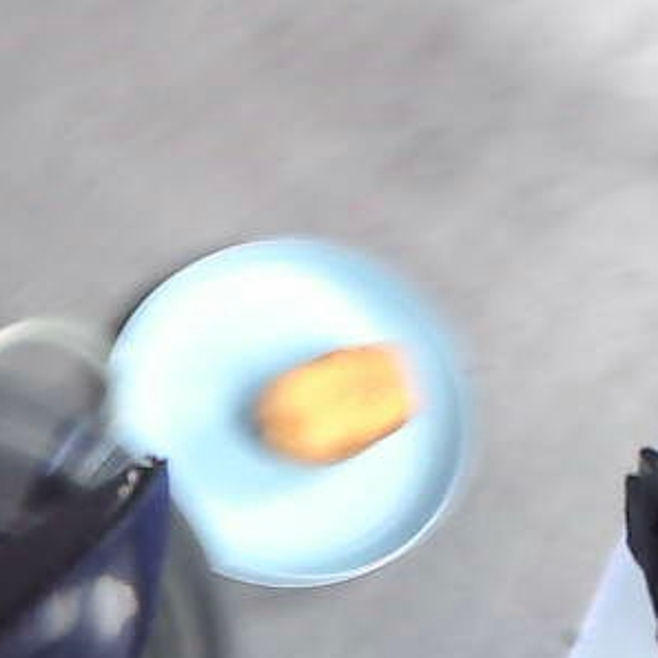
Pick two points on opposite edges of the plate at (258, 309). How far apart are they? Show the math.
Actual size ≈ 20.1 cm
Edge pixels: (192, 264), (406, 549)
Size in pixels = √((406 - 192)² + (549 - 264)²) = 356 px
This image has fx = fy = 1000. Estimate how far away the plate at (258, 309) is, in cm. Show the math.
Depth = focal length × actual size / size in pixels = 1000 × 20.1 / 356 = 56.5 cm
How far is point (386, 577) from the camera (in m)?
0.53
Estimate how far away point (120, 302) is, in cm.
57.1
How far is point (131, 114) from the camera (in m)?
0.64
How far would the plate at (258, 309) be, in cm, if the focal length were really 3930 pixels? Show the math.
Depth = focal length × actual size / size in pixels = 3930 × 20.1 / 356 = 221.9 cm
